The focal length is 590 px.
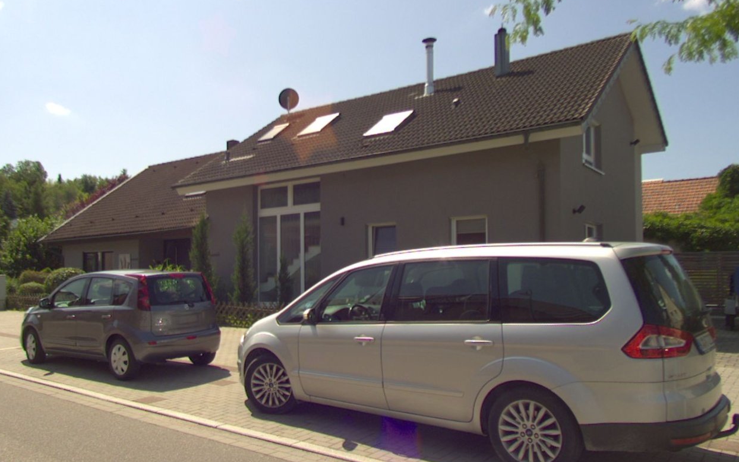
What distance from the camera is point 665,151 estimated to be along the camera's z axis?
934 inches

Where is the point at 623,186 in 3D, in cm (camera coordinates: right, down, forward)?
(797, -136, 2043)

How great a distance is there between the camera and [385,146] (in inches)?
663

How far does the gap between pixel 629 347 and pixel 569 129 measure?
10433mm

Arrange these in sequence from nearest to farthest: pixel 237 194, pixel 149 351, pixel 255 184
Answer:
pixel 149 351, pixel 255 184, pixel 237 194

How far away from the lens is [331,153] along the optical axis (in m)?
18.0

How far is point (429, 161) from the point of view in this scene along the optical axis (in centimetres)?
1645

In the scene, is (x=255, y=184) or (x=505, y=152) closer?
(x=505, y=152)

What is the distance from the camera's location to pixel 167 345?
7899 millimetres

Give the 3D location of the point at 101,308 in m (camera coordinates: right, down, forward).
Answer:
(-4.19, 1.18, 8.77)

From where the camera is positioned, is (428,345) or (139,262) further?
(139,262)

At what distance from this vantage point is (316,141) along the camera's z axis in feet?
65.9

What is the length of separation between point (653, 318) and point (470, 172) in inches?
467

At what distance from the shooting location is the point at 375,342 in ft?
17.2

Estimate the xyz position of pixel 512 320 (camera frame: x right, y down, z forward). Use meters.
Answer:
(1.07, 0.67, 4.72)

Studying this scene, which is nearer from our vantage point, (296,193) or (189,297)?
(189,297)

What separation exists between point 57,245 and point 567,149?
22152 millimetres

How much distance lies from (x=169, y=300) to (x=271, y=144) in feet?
46.4

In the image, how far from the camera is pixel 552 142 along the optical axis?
585 inches

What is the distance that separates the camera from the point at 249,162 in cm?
2083

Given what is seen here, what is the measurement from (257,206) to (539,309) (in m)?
16.4

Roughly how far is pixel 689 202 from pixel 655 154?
18.7 metres

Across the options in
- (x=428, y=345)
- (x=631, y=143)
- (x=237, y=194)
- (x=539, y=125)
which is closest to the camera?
(x=428, y=345)
